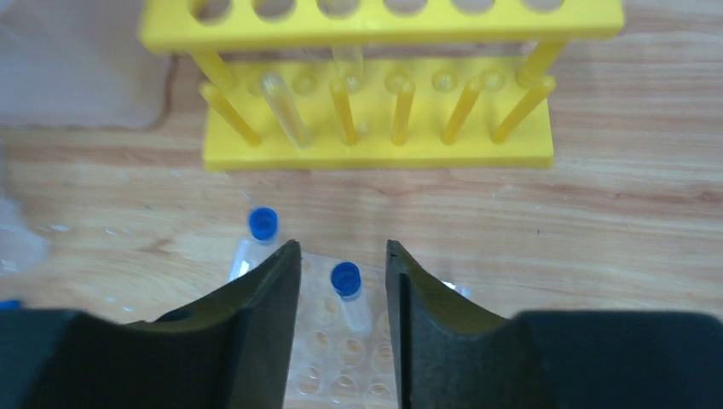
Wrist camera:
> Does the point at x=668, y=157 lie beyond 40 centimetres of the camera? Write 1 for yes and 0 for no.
0
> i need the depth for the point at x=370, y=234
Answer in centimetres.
I'd say 24.1 centimetres.
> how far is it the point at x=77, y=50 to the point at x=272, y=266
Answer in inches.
6.2 inches or so.
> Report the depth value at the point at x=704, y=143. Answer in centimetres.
Looks like 24.2 centimetres.
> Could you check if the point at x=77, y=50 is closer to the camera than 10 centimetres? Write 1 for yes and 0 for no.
0
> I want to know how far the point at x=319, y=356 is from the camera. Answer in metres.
0.225 metres.
